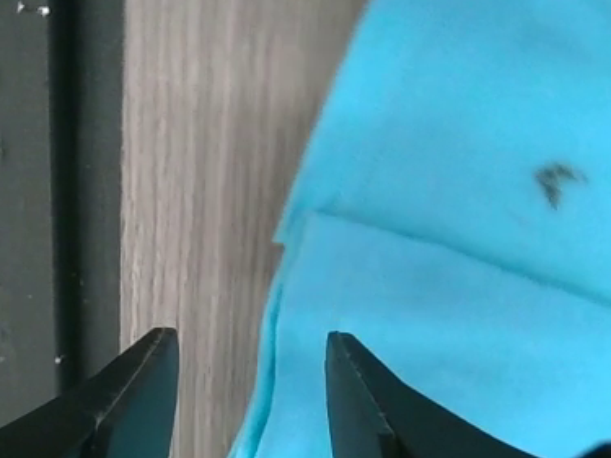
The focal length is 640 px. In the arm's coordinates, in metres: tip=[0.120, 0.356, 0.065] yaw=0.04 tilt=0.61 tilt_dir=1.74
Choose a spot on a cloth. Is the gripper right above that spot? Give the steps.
Cloth: pixel (535, 202)
Going straight down, the gripper lands at: (263, 288)
Offset right in the picture ≈ 0.075 m
Offset up in the picture ≈ 0.028 m
Picture right, in the arm's axes = (cos(yaw), sin(yaw)) = (cos(0.04), sin(0.04)) = (0.999, 0.040)
Picture up, in the arm's axes = (-sin(yaw), cos(yaw)) = (-0.040, 0.999)
Move = offset right * picture right + offset up * picture up = 0.075 * (0.999, 0.040) + 0.028 * (-0.040, 0.999) = (0.074, 0.031) m
Target = tip + move = (0.120, 0.356) + (0.074, 0.031) = (0.194, 0.387) m
Length of the move = sqrt(0.074^2 + 0.031^2) = 0.080 m
Lined up (within 0.02 m)? 0.080 >= 0.02, so no
